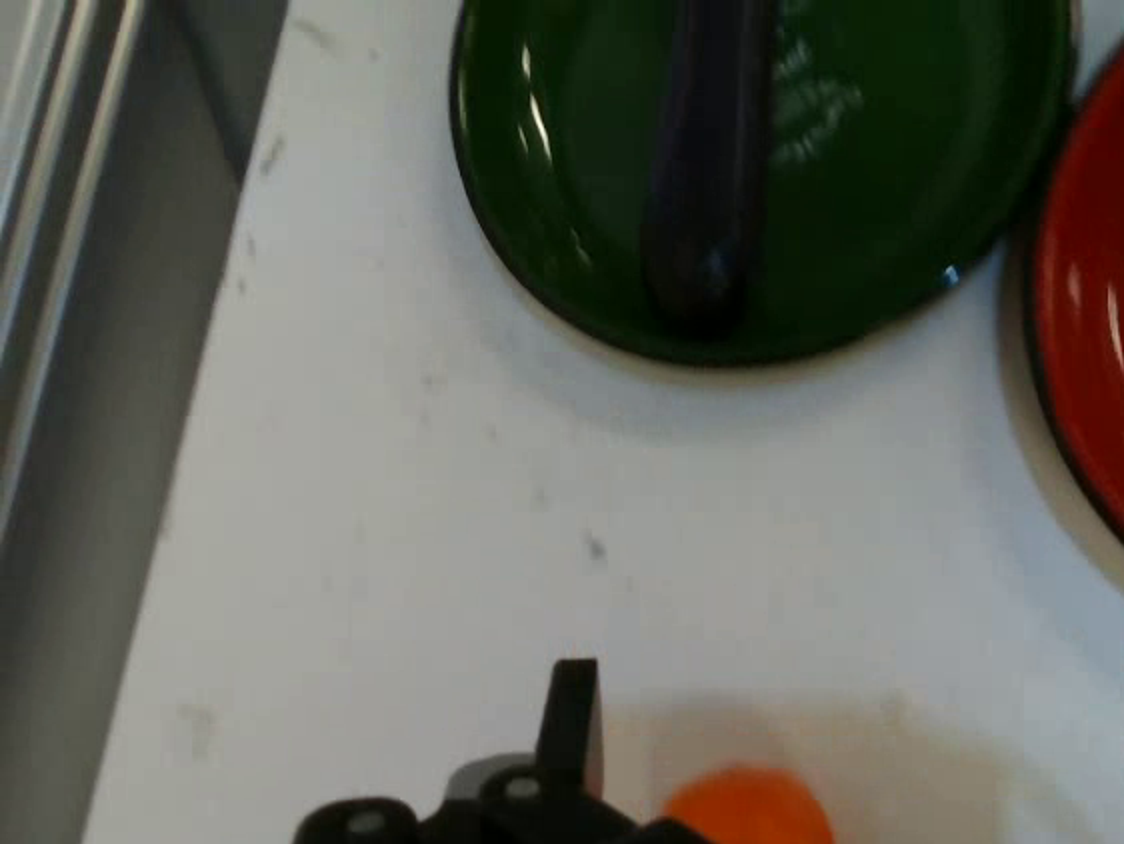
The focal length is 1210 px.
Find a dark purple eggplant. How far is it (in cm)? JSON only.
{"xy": [705, 169], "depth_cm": 42.4}
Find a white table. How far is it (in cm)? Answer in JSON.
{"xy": [401, 521], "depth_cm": 47.7}
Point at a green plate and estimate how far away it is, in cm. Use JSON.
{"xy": [881, 241], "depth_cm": 43.8}
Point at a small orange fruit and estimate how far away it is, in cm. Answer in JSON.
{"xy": [751, 823], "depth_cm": 37.1}
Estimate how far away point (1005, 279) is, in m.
0.428
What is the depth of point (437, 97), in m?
0.501
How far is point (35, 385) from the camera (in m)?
0.605
